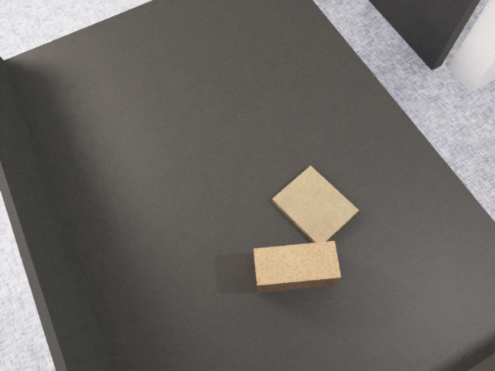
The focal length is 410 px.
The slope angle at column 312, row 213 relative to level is 0 degrees.
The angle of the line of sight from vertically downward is 23 degrees.
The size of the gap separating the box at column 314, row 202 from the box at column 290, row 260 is 12 millimeters.
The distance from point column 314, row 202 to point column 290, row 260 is 230 millimeters.
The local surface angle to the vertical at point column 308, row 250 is 90 degrees.
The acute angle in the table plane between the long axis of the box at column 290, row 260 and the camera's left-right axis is 5 degrees.
